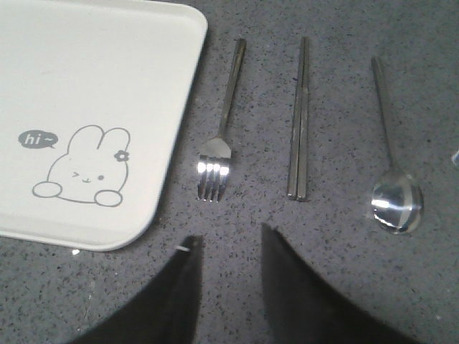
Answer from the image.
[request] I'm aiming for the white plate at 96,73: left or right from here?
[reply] left
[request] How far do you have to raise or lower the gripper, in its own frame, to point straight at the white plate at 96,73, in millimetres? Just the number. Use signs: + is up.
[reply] 33
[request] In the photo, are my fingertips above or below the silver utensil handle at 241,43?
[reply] Below
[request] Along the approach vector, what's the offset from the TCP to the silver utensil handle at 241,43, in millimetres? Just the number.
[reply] 278
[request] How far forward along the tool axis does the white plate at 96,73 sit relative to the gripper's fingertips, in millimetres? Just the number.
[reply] 242
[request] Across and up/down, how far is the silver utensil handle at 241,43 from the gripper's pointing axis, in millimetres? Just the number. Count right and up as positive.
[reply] [9, 59]
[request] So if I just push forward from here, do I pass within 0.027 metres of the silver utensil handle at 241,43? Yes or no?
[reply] No
